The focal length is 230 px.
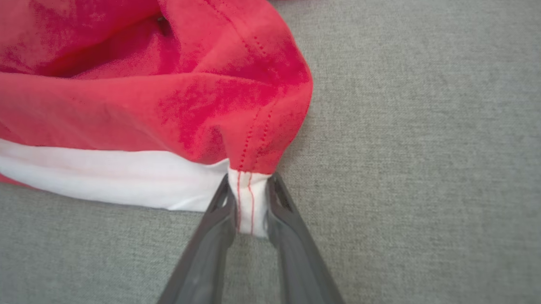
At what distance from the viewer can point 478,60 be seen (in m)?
0.124

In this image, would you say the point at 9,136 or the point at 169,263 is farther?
the point at 9,136

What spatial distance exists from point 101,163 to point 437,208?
0.512ft

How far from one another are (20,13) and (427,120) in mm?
227

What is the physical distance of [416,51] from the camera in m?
0.133

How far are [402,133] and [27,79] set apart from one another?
18.1 cm

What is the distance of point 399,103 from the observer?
4.54 inches

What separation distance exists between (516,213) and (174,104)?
138 mm

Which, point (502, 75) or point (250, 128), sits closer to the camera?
point (250, 128)

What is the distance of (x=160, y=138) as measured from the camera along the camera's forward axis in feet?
0.322

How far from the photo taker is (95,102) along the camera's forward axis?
100mm

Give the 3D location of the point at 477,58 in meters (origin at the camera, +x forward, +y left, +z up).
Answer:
(0.125, -0.107, 0.048)

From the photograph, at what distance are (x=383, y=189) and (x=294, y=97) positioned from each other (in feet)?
0.171

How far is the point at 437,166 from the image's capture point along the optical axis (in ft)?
0.317

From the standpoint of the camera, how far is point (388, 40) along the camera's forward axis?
0.141 metres

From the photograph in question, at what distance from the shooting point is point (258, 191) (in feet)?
0.298

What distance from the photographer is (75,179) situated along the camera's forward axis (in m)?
0.114

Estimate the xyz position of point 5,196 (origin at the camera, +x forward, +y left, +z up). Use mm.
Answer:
(122, 158, -26)

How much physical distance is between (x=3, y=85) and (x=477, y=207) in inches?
8.68

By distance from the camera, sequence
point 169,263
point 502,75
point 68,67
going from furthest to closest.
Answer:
point 68,67, point 502,75, point 169,263

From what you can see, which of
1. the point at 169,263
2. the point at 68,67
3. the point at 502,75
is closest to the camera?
the point at 169,263

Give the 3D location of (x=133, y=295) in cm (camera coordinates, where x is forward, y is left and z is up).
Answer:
(8.7, 5.6, -5.9)
